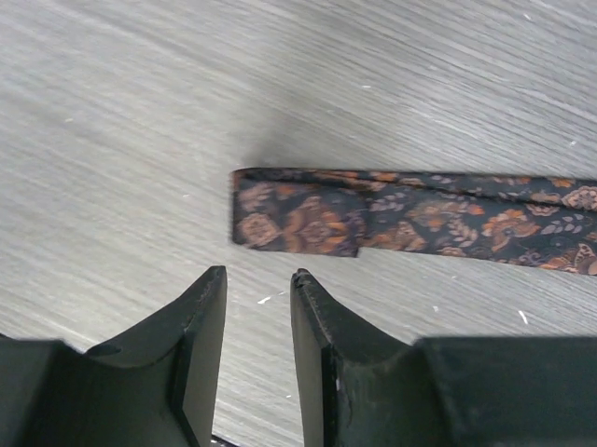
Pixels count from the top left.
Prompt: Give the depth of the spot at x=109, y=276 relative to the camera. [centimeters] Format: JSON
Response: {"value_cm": 25.0}

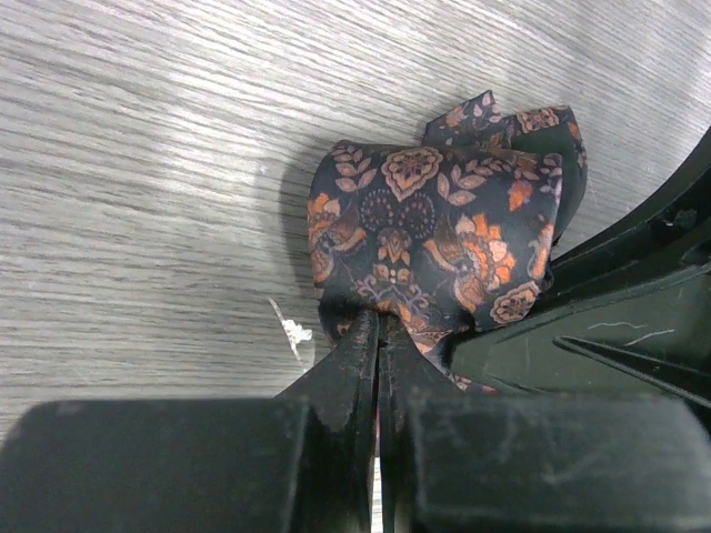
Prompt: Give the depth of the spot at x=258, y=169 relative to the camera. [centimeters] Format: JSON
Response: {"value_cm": 14.5}

